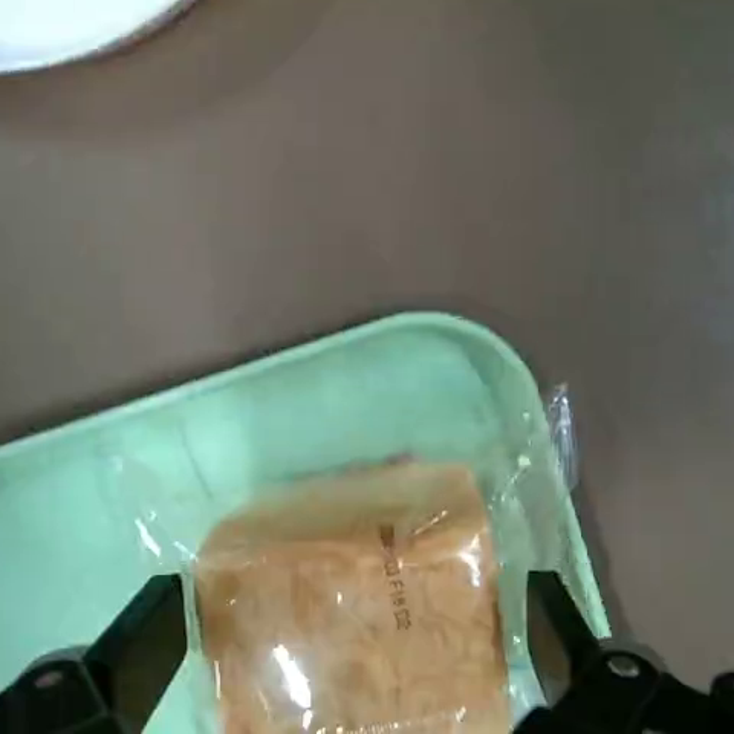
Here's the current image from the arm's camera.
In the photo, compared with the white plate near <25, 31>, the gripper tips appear lower.
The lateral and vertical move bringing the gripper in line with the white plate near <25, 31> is 9.3 centimeters to the left and 14.6 centimeters up.
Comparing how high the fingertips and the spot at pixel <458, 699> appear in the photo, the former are higher.
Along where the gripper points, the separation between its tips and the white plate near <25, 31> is 2.2 centimeters.
